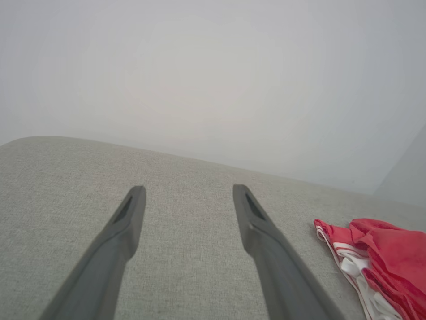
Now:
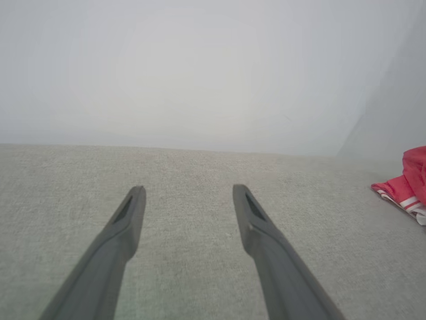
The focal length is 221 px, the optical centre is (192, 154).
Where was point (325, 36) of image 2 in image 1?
[364, 90]
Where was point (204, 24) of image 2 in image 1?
[264, 74]
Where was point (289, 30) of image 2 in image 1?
[332, 83]
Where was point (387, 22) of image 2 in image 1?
[424, 83]
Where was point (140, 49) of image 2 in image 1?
[215, 87]
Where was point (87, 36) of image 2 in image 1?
[181, 75]
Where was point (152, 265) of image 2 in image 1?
[223, 217]
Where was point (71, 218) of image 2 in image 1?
[174, 186]
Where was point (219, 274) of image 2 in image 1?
hidden
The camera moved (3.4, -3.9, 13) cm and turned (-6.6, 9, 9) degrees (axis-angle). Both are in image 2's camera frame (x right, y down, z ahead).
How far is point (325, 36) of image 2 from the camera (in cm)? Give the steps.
Same point in image 1: (364, 90)
Lens distortion: too large to triangulate
Depth ≈ 47.2 cm
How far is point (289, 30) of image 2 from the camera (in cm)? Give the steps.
Same point in image 1: (332, 83)
Lens distortion: small
Corrected for the turn = (332, 83) rotated by (6.6, -9, -9) degrees = (279, 43)
Parallax in y = 43 - 30 = 13 px
Pixels from centre = 43 - 154 = -111 px
Depth = (focal length × move down - pixels from centre × move ahead) / parallax = (221 × (-3.9) - (-111) × 13) / 13 = (-861.9 - (-1443)) / 13 = 581.1 / 13 = 44.7 cm
